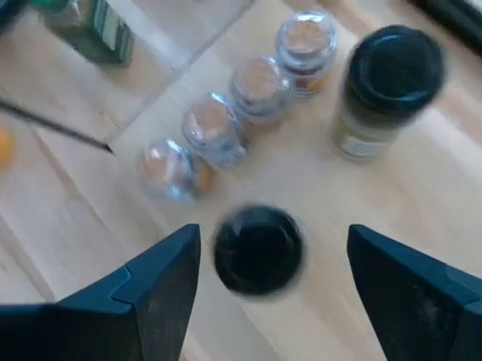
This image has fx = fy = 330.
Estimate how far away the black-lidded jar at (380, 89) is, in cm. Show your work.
True size ~ 3.9 cm
Endpoints: (351, 61), (412, 120)
Apparent size = sqrt((412 - 351)**2 + (120 - 61)**2) = 85 px
Distance from the camera = focal length * true size / apparent size = 330 * 3.9 / 85 = 15.1 cm
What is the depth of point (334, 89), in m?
0.255
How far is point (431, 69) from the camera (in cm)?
14.1
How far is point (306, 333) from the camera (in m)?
0.237
